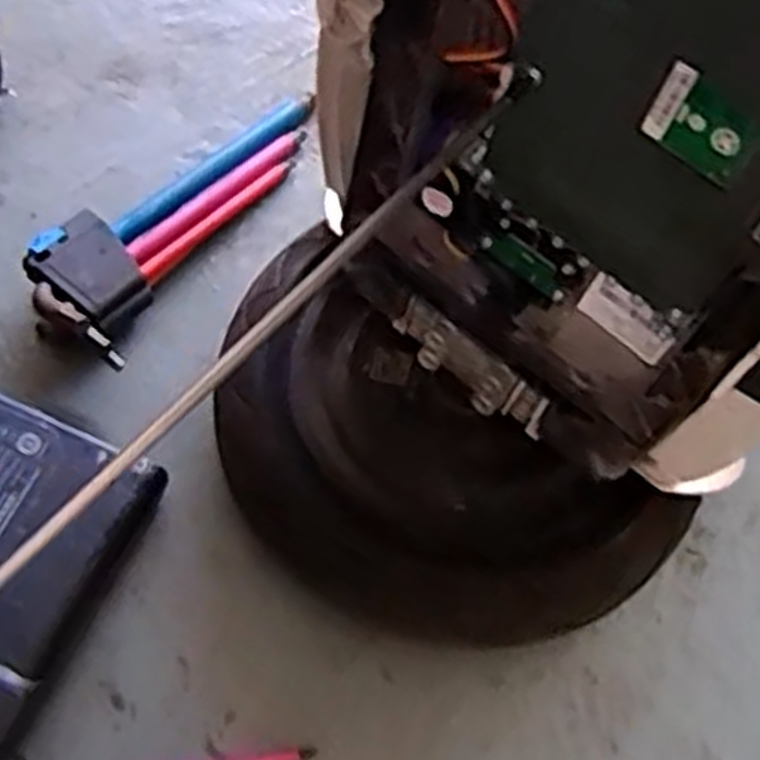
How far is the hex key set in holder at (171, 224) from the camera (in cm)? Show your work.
Opposite edges: (311, 97), (93, 347)
Actual size ≈ 19.2 cm
Apparent size = √((311 − 93)² + (347 − 97)²) = 332 px
Focal length ≈ 1000 px
Distance = focal length × actual size / apparent size = 1000 × 19.2 / 332 = 57.8 cm
